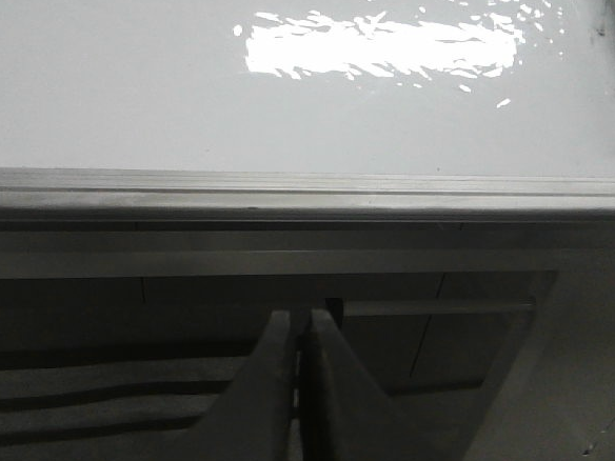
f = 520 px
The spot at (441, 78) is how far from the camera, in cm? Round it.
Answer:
The camera is 26 centimetres from the spot at (441, 78).
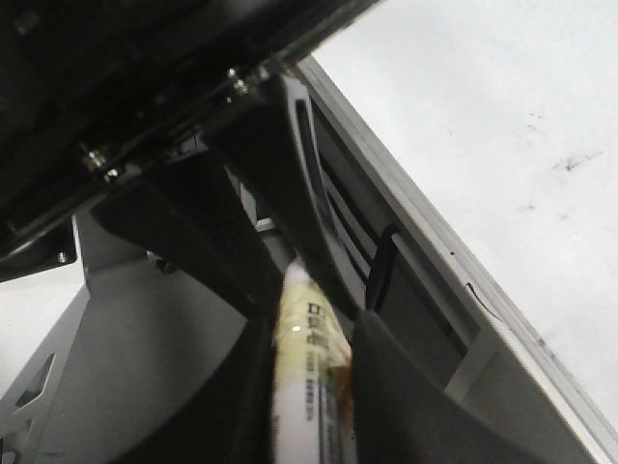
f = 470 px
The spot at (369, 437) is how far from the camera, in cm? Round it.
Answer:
The camera is 9 centimetres from the spot at (369, 437).
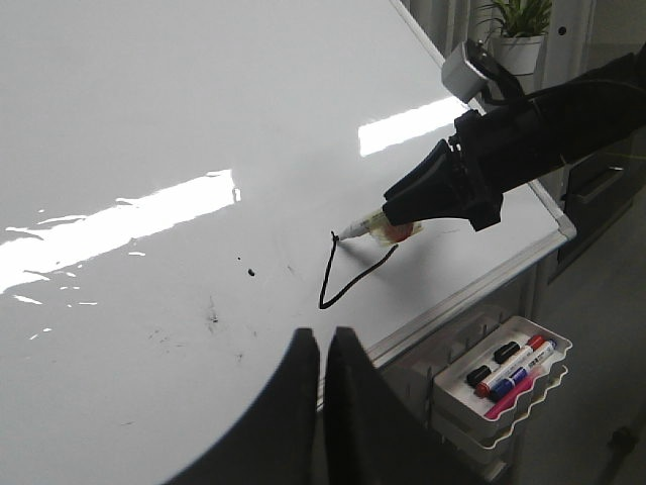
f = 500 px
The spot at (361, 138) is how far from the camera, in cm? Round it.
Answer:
The camera is 55 centimetres from the spot at (361, 138).
